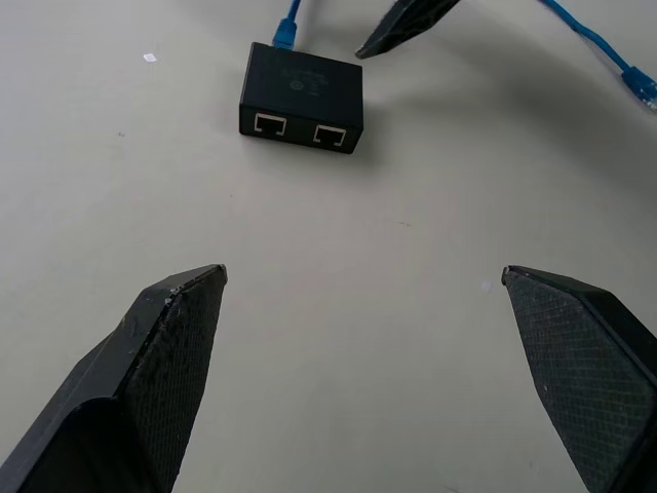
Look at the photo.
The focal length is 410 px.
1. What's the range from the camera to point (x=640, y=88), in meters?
From where the picture was taken, point (x=640, y=88) is about 0.27 m away.
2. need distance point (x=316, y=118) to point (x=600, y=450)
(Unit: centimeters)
Point (x=316, y=118) and point (x=600, y=450) sit about 15 cm from each other.
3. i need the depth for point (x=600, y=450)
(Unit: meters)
Seen from the camera, point (x=600, y=450) lies at a depth of 0.07 m.
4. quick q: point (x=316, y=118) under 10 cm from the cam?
no
